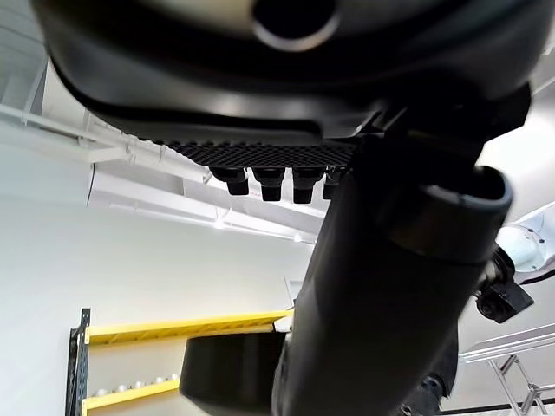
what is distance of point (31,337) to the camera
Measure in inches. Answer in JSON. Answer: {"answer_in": 48.3}
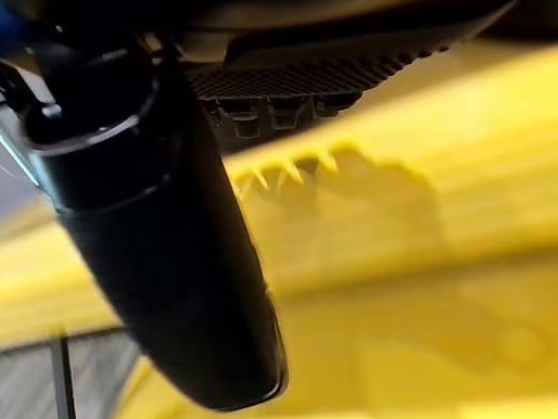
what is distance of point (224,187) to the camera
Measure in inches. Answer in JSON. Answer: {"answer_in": 2.7}
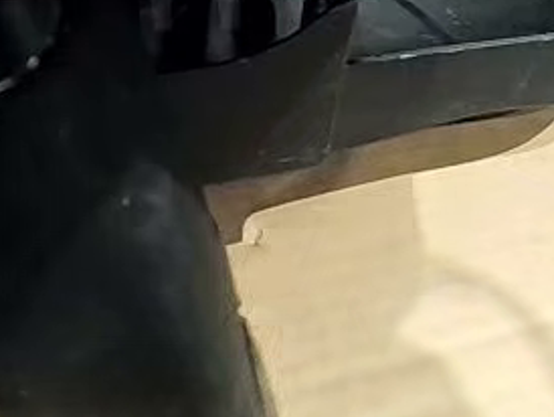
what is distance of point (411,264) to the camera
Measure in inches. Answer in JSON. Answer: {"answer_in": 6.2}
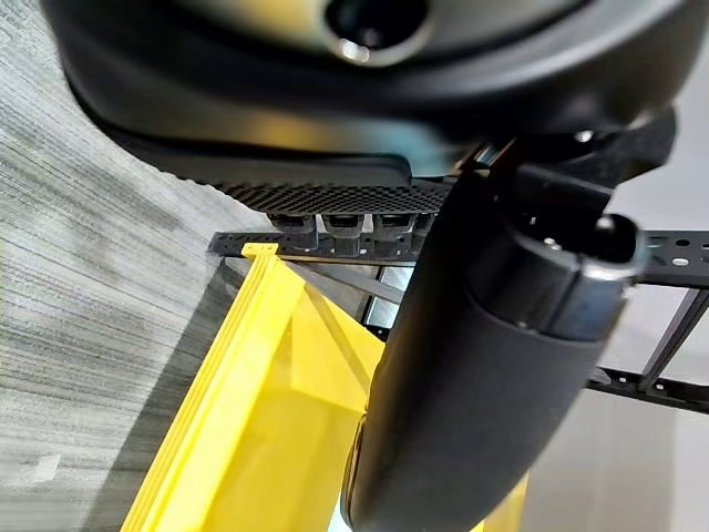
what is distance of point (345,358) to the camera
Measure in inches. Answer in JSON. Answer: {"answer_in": 28.6}
